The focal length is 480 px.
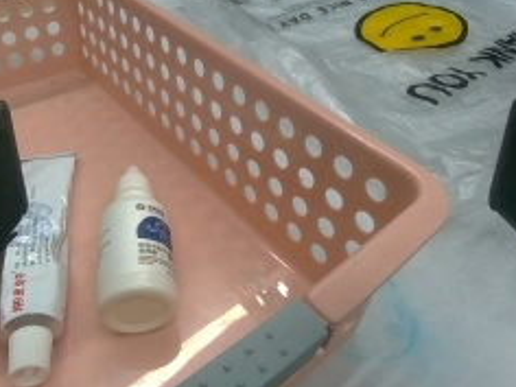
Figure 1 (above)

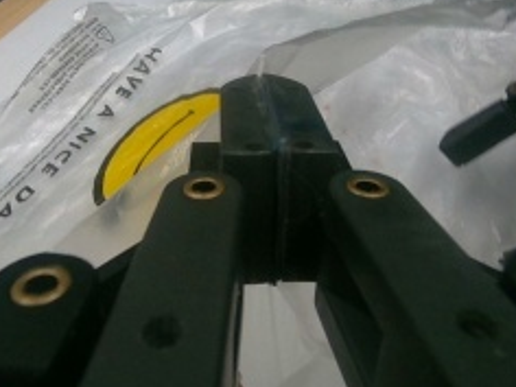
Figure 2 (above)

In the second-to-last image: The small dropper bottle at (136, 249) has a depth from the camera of 0.187 meters.
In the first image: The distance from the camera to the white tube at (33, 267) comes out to 0.194 meters.
